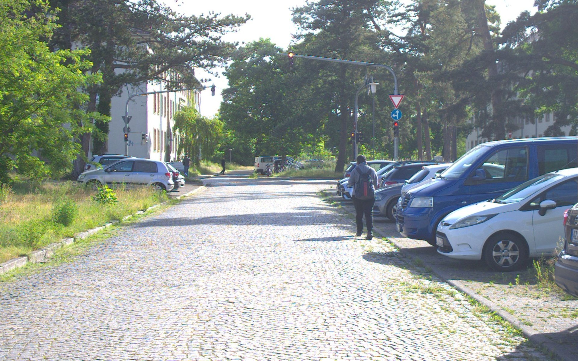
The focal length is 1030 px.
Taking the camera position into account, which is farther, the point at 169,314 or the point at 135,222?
the point at 135,222

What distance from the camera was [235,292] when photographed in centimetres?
1166

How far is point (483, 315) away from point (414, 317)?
3.69 feet

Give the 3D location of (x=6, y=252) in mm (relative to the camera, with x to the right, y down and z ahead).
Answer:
(-4143, 1112, 15217)

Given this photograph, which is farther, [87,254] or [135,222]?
[135,222]

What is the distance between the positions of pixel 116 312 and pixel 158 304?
661mm

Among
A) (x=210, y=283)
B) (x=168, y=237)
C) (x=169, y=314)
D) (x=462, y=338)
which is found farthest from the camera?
(x=168, y=237)

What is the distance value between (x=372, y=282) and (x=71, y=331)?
17.1 feet

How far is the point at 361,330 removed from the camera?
9200mm

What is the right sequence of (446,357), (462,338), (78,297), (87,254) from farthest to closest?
(87,254)
(78,297)
(462,338)
(446,357)

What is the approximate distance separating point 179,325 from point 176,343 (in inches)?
39.0

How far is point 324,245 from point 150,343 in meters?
10.1

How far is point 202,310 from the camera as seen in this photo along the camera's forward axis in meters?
10.3

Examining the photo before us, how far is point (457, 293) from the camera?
12.5 metres

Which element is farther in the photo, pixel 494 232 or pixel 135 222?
pixel 135 222

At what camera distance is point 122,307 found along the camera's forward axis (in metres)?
10.6

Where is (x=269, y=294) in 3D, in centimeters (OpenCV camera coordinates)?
(-20, 132, 1172)

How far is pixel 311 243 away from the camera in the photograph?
1869 cm

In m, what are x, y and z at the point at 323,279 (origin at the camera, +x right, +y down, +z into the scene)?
(0.48, 1.34, 13.59)

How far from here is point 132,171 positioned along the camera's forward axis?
40.2 m

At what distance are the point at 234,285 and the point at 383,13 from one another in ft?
225

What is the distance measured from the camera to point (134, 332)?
9.00 metres

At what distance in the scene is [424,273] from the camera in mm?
14939
